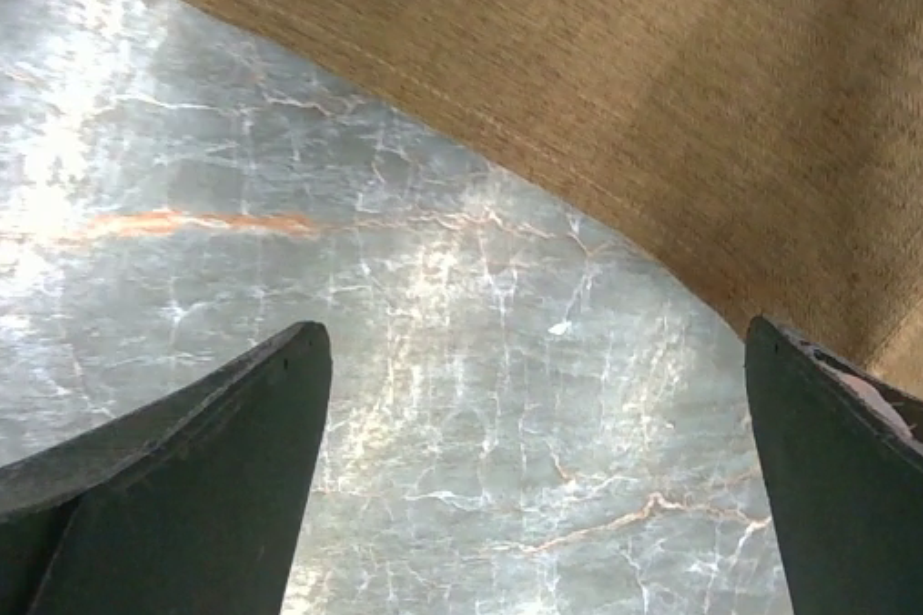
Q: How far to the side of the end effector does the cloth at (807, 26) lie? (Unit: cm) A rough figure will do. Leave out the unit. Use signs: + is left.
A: -7
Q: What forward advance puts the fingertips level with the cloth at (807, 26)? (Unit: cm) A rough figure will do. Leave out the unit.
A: 8
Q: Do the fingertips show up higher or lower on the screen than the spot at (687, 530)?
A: higher
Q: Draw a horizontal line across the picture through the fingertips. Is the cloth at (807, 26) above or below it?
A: above
